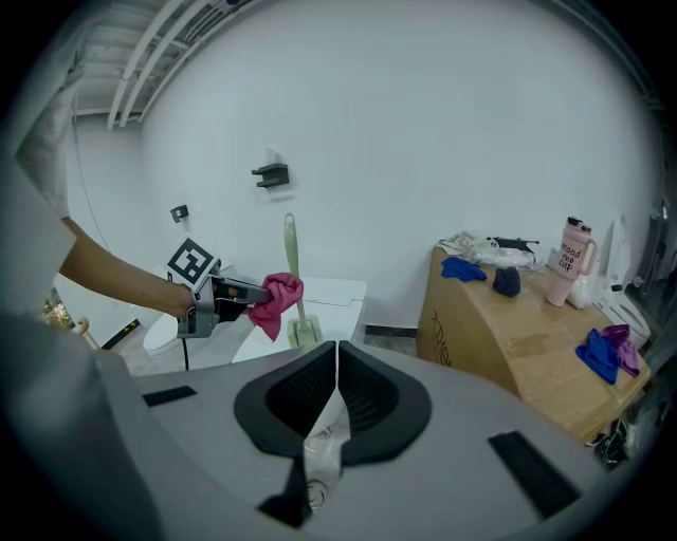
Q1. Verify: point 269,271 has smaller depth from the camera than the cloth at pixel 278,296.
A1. nope

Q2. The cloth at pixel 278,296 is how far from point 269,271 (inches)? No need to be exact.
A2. 32 in

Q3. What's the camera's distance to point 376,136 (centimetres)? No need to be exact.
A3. 56 cm

